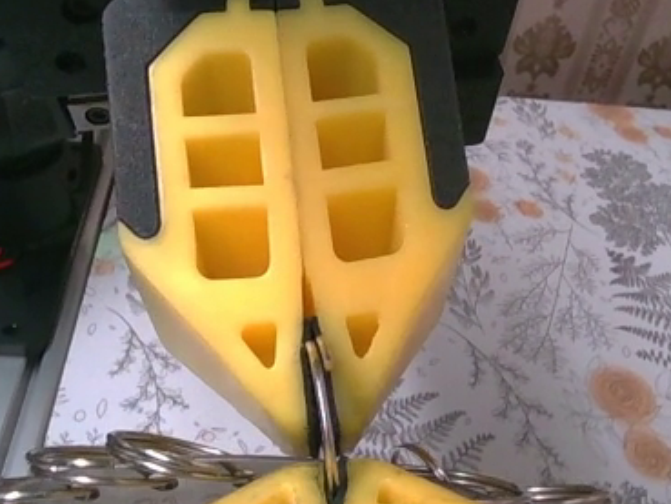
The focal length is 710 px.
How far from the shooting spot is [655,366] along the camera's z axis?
0.45 meters

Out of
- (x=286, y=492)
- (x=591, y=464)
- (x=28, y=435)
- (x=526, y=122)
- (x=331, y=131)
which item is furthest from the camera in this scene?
(x=526, y=122)

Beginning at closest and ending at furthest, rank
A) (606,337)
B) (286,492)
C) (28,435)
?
(286,492), (28,435), (606,337)

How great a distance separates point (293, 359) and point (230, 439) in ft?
0.94

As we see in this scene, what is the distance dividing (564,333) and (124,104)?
40.1 centimetres

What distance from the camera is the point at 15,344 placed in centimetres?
38.4

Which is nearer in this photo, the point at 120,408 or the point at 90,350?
the point at 120,408

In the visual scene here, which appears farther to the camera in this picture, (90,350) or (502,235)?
(502,235)

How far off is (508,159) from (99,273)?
349mm

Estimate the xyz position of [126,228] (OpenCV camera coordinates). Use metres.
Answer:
(-0.030, -0.003, 0.100)

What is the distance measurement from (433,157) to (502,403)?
329 mm

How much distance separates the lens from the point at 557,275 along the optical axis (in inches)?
19.59

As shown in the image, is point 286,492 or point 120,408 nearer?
point 286,492

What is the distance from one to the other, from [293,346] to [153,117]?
39 millimetres

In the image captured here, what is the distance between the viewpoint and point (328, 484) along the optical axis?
3.31 inches

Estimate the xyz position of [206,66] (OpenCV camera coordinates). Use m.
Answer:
(-0.020, -0.028, 0.107)

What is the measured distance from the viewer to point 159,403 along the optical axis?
1.237 ft

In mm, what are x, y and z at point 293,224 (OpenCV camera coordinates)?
(-6, -4, 100)

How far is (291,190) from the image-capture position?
101 millimetres

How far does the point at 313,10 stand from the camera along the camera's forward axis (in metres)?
0.11

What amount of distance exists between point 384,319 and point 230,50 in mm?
46

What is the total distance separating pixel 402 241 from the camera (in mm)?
102

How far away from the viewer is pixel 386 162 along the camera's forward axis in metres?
0.10
